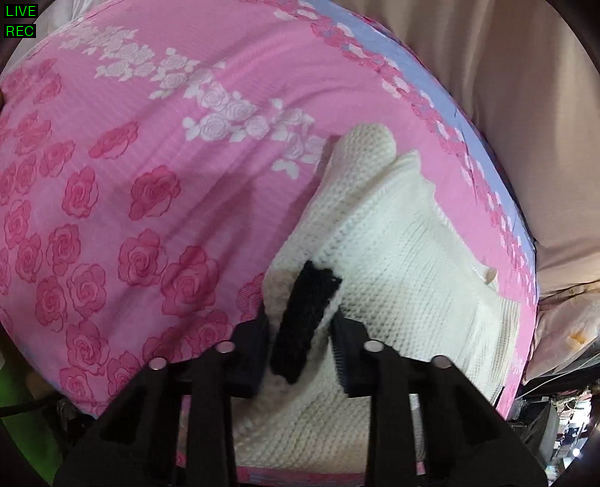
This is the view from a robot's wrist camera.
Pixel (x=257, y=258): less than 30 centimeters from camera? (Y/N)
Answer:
Y
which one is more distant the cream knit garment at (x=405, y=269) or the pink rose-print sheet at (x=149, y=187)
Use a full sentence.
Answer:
Given the cream knit garment at (x=405, y=269) and the pink rose-print sheet at (x=149, y=187), the farther one from the lens is the cream knit garment.
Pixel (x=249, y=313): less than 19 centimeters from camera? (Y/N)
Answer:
Y
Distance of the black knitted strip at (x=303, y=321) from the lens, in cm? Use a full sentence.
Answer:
The distance from the camera to the black knitted strip at (x=303, y=321) is 9.0 centimeters.
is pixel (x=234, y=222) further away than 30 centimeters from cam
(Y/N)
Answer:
N
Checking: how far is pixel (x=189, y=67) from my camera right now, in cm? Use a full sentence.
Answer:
The z-distance from the camera to pixel (x=189, y=67) is 13.8 centimeters.
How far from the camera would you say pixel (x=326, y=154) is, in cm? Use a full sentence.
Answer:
The photo places pixel (x=326, y=154) at a depth of 17.4 centimeters.
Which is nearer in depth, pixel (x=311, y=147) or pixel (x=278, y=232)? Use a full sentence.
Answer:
From the camera's viewpoint, the closer of pixel (x=311, y=147) and pixel (x=278, y=232) is pixel (x=278, y=232).
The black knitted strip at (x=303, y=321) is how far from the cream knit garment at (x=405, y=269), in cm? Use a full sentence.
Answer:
The distance of the cream knit garment at (x=405, y=269) from the black knitted strip at (x=303, y=321) is about 9.0 centimeters.
